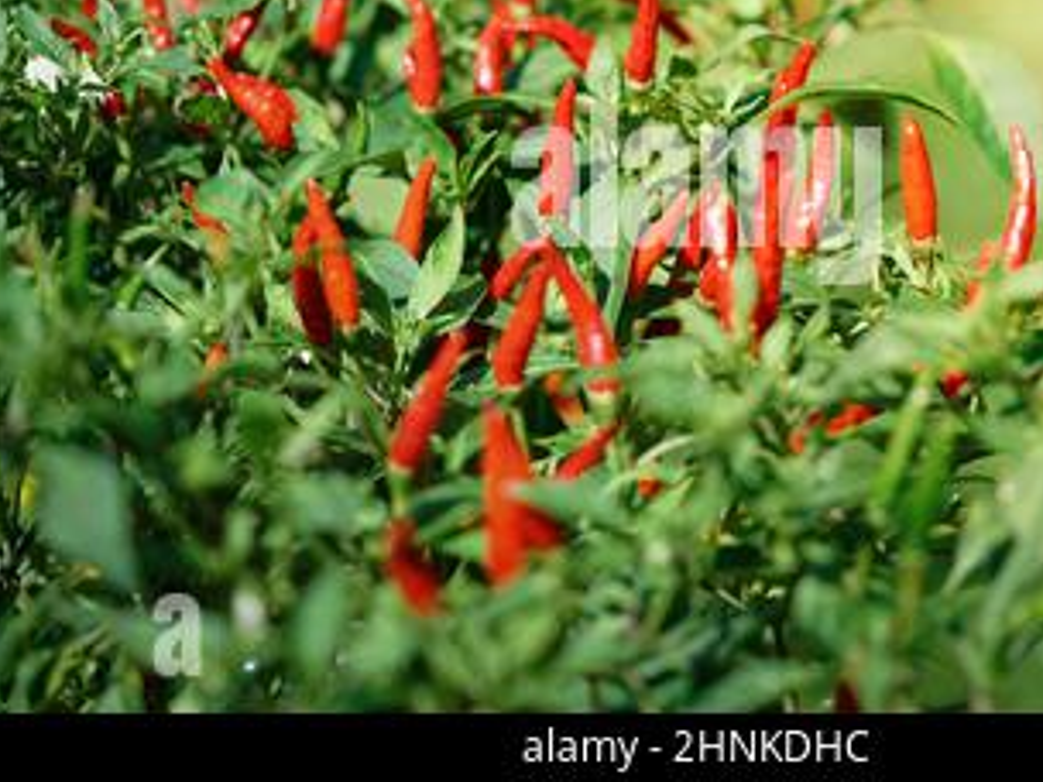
**Question:** Planning a pinch grasp on the green leaf located at column 87, row 512: how wide is it? (Unit: centimetres)
**Answer:** 2.2 centimeters

**Question:** Give me a length estimate for the red chili pepper located at column 506, row 505. (Unit: centimetres)
**Answer:** 4.3 centimeters

**Question:** Depth of the red chili pepper located at column 506, row 505 from the viewer? (Unit: centimetres)
**Answer:** 71.2 centimeters

**Question:** Please compute the straight-line distance between the green leaf located at column 87, row 512 and the red chili pepper located at column 506, row 505. (Unit: centimetres)
**Answer:** 10.9 centimeters

